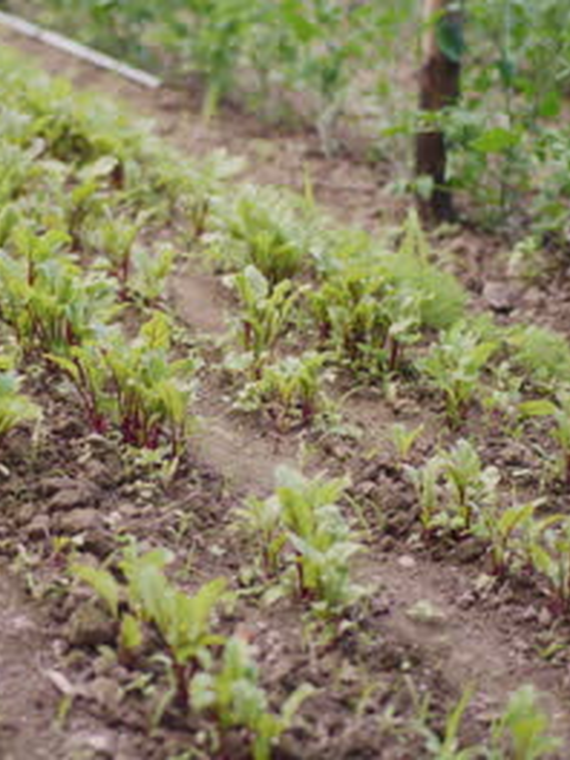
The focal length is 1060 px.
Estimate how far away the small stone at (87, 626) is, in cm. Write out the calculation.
Edges: (64, 626), (116, 626)
Actual span ≈ 15.1 cm
Apparent span = 116 - 64 = 52 px
Depth = focal length × actual span / apparent span = 1060 × 15.1 / 52 = 307.8 cm
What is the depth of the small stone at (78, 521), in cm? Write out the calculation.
Edges: (59, 524), (101, 515)
Actual span ≈ 14.2 cm
Apparent span = √((101 - 59)² + (524 - 515)²) = 43 px
Depth = focal length × actual span / apparent span = 1060 × 14.2 / 43 = 350.0 cm
